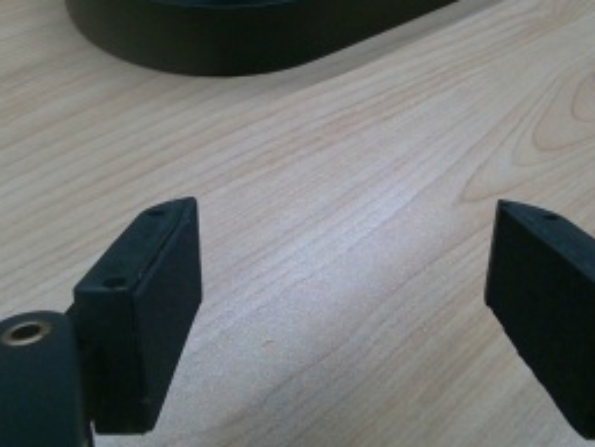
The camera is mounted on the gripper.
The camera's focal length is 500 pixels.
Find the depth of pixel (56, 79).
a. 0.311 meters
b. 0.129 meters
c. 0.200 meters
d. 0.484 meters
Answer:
c
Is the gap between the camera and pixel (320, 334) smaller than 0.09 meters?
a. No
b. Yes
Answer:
a
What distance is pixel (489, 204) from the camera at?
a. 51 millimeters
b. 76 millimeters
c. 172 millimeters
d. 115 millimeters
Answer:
c
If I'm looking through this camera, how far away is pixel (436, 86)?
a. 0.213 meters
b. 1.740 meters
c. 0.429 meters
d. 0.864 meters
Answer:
a
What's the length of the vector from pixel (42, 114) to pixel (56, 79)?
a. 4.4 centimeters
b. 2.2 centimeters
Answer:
b
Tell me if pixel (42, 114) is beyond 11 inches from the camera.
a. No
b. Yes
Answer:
a
